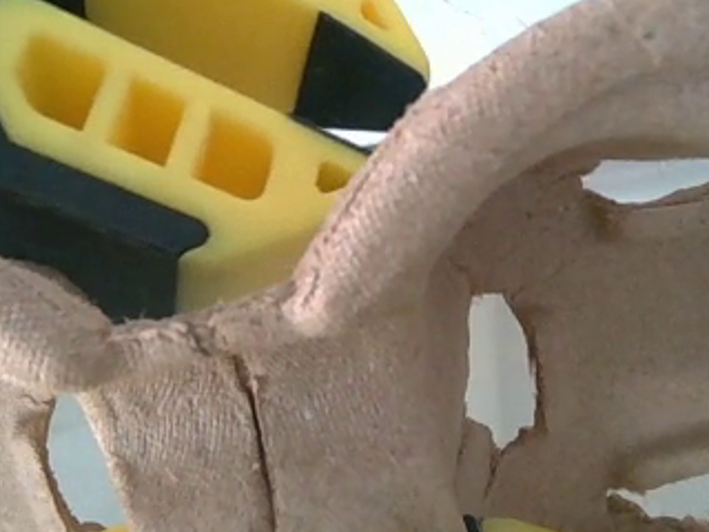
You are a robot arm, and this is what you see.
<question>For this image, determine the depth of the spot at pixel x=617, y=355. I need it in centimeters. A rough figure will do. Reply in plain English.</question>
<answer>The spot at pixel x=617, y=355 appears at a camera distance of 10 centimeters.</answer>
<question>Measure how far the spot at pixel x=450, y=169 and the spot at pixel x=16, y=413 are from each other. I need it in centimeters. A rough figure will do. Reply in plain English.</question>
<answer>In the real scene, the spot at pixel x=450, y=169 and the spot at pixel x=16, y=413 are separated by 6 centimeters, point to point.</answer>
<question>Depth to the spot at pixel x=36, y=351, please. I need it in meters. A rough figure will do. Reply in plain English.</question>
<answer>The distance from the camera to the spot at pixel x=36, y=351 is 0.06 meters.</answer>
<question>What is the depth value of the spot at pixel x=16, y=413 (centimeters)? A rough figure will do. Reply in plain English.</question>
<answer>Seen from the camera, the spot at pixel x=16, y=413 lies at a depth of 9 centimeters.</answer>
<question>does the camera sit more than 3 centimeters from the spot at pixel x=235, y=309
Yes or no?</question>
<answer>Yes</answer>
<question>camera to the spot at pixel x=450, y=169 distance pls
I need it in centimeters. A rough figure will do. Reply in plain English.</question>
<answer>Along the camera's viewing axis, the spot at pixel x=450, y=169 is 6 centimeters out.</answer>
